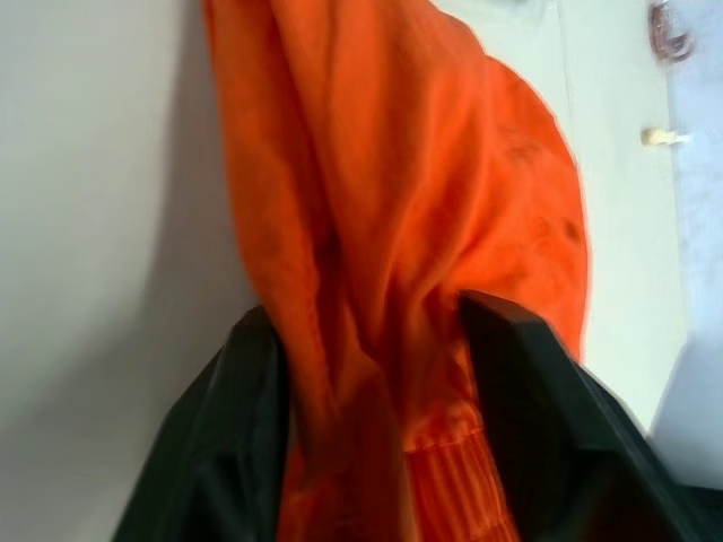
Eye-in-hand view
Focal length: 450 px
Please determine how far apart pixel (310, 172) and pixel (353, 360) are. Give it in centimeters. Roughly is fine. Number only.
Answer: 4
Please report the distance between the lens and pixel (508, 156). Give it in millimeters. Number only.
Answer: 128
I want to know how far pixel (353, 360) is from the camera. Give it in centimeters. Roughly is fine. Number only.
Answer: 8
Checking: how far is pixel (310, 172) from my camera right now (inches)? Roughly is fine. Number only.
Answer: 3
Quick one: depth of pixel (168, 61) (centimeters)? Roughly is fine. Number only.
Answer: 10
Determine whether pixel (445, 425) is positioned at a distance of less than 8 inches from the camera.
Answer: yes
